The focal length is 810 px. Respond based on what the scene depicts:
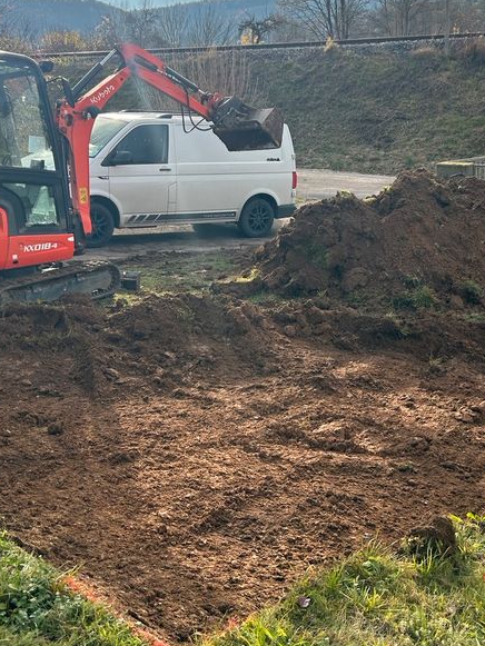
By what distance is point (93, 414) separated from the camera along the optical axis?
20.2 ft

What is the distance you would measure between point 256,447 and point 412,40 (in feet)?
91.5

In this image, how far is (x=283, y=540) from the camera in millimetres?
4452

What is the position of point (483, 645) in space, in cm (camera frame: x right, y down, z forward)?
(103, 138, 355)

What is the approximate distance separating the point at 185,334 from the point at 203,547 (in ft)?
11.2

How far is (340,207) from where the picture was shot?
393 inches

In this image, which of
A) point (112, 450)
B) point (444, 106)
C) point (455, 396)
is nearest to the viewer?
point (112, 450)

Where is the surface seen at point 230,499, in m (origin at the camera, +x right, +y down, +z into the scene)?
(-0.07, 1.04, 4.86)

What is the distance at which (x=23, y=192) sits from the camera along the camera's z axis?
8.52m

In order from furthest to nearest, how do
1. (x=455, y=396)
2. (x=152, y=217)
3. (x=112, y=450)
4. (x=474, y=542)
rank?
(x=152, y=217)
(x=455, y=396)
(x=112, y=450)
(x=474, y=542)

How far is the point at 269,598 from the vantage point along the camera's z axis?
12.9 feet

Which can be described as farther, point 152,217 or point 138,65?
point 152,217

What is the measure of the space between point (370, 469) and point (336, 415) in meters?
0.87

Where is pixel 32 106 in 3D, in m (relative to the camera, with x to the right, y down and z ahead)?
(-2.20, -2.27, 8.39)

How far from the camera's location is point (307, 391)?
6.57 metres

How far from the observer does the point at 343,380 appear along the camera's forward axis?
6.76m

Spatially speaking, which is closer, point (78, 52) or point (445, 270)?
point (445, 270)

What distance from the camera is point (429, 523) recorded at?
4.43 metres

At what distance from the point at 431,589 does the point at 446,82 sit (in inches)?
1030

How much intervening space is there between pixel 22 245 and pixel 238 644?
19.6 ft

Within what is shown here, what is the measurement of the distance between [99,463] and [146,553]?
1.15 m

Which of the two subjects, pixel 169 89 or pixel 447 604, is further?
pixel 169 89

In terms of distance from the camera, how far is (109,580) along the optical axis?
162 inches
